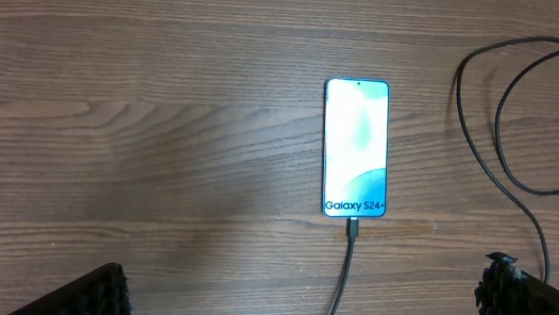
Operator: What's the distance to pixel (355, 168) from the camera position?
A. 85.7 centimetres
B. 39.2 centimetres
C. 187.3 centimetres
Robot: B
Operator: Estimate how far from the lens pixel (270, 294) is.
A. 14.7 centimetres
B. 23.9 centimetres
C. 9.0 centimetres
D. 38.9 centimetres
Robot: D
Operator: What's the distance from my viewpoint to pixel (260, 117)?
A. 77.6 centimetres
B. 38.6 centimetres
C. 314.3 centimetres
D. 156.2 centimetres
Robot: B
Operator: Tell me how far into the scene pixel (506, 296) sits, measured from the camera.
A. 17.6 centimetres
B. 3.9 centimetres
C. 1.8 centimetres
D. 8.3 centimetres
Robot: D
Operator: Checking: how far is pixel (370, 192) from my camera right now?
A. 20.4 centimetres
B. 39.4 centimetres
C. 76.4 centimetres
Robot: B
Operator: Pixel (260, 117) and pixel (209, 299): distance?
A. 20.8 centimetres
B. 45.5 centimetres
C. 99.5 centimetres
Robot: A
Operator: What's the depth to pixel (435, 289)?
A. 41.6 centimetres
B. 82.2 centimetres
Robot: A
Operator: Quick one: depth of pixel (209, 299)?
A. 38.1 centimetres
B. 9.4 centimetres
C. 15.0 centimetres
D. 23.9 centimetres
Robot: A
